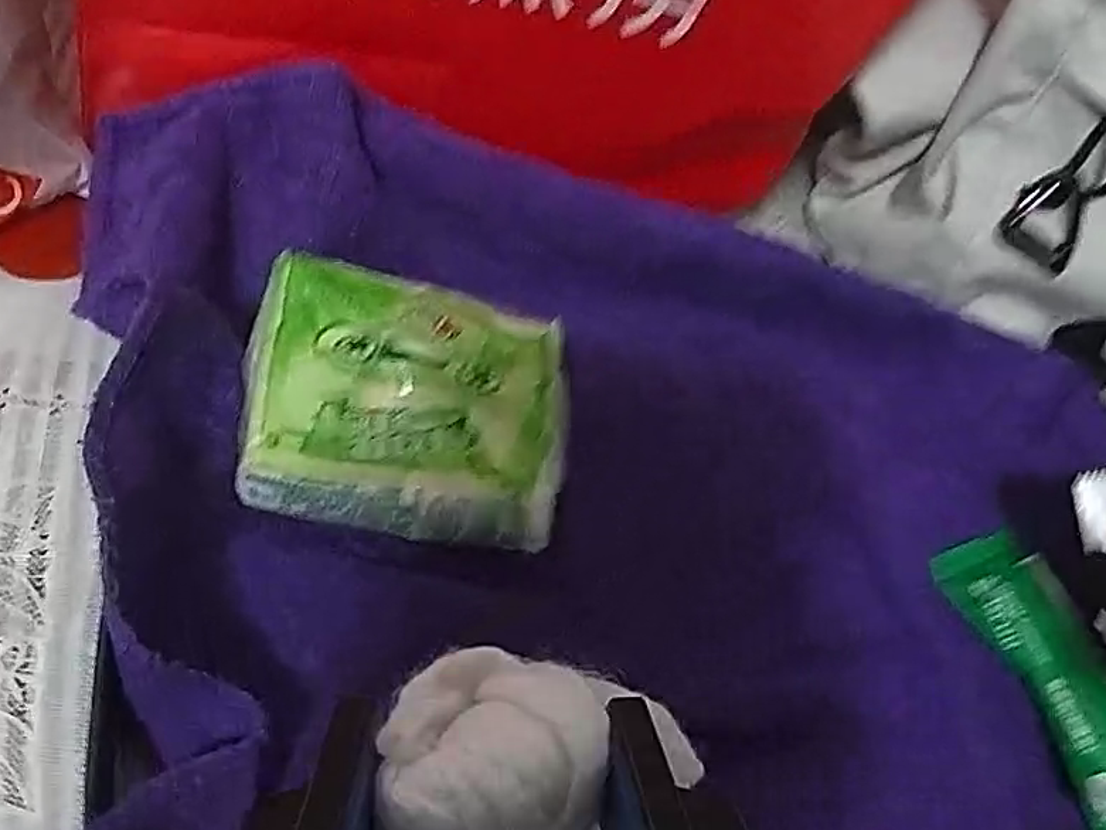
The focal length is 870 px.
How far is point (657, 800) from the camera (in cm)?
8.8
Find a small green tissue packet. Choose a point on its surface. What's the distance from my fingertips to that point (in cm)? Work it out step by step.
Where the fingertips would meet: at (488, 729), depth ~ 13.1 cm
Small green tissue packet: at (398, 404), depth ~ 18.2 cm
Forward = object depth - fingertip depth = 18.2 - 13.1 = 5.1 cm
Right of the fingertips ~ -1.9 cm
Down from the fingertips ~ -5.5 cm
Distance = sqrt(forward**2 + right**2 + down**2) = sqrt(5.1**2 + (-1.9)**2 + (-5.5)**2) = 7.7 cm
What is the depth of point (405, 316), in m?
0.188
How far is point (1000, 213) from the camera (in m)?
0.256
